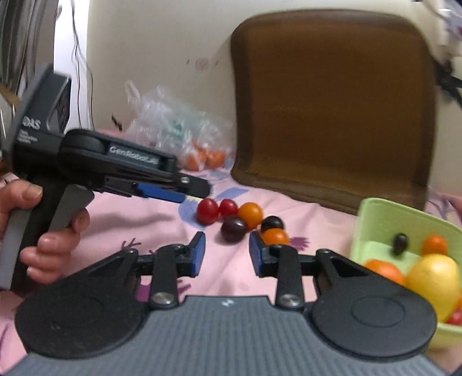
Teleop here, how wide is the dark purple cherry tomato at <233, 228> so I can set the jaws?
About 2.8 cm

Using depth, how far is the dark purple cherry tomato at <233, 228> from the orange cherry tomato at <250, 213>?
About 2.9 cm

